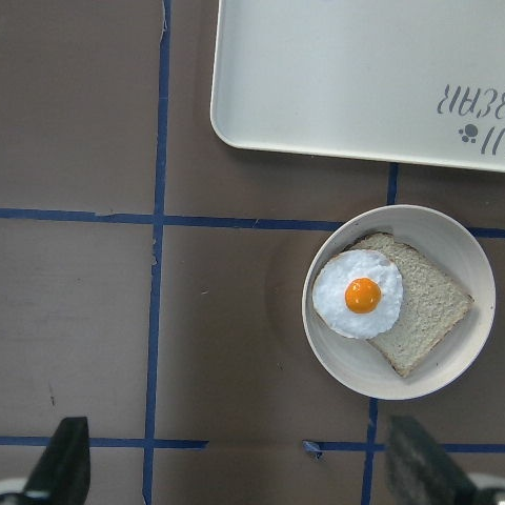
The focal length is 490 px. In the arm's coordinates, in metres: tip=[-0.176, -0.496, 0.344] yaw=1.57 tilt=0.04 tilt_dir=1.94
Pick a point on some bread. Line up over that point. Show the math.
Bread: pixel (437, 304)
Going straight down, the gripper lands at: (193, 279)
Error right in the picture ≈ 0.249 m
Error up in the picture ≈ -0.027 m
Picture right, in the arm's axes = (cos(yaw), sin(yaw)) = (cos(1.57), sin(1.57)) = (0.001, 1.000)
Picture up, in the arm's axes = (-sin(yaw), cos(yaw)) = (-1.000, 0.001)
Move = error right × picture right + error up × picture up = 0.249 × (0.001, 1.000) + (-0.027) × (-1.000, 0.001) = (0.027, 0.249) m
New position = tip + move = (-0.176, -0.496) + (0.027, 0.249) = (-0.149, -0.247) m
Distance to move = √(0.027² + 0.249²) = 0.250 m
Already lined up (within 0.02 m)? 0.250 ≥ 0.02, so no
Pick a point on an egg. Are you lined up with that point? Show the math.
Egg: pixel (357, 291)
Going straight down, the gripper lands at: (193, 279)
Error right in the picture ≈ 0.161 m
Error up in the picture ≈ -0.010 m
Picture right, in the arm's axes = (cos(yaw), sin(yaw)) = (cos(1.57), sin(1.57)) = (0.001, 1.000)
Picture up, in the arm's axes = (-sin(yaw), cos(yaw)) = (-1.000, 0.001)
Move = error right × picture right + error up × picture up = 0.161 × (0.001, 1.000) + (-0.010) × (-1.000, 0.001) = (0.010, 0.161) m
New position = tip + move = (-0.176, -0.496) + (0.010, 0.161) = (-0.166, -0.335) m
Distance to move = √(0.010² + 0.161²) = 0.161 m
Lined up (within 0.02 m)? 0.161 ≥ 0.02, so no
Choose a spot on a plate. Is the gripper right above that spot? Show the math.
Plate: pixel (431, 231)
Going straight down, the gripper lands at: (193, 279)
Error right in the picture ≈ 0.244 m
Error up in the picture ≈ 0.048 m
Picture right, in the arm's axes = (cos(yaw), sin(yaw)) = (cos(1.57), sin(1.57)) = (0.001, 1.000)
Picture up, in the arm's axes = (-sin(yaw), cos(yaw)) = (-1.000, 0.001)
Move = error right × picture right + error up × picture up = 0.244 × (0.001, 1.000) + 0.048 × (-1.000, 0.001) = (-0.048, 0.244) m
New position = tip + move = (-0.176, -0.496) + (-0.048, 0.244) = (-0.224, -0.252) m
Distance to move = √((-0.048)² + 0.244²) = 0.249 m
Lined up (within 0.02 m)? 0.249 ≥ 0.02, so no
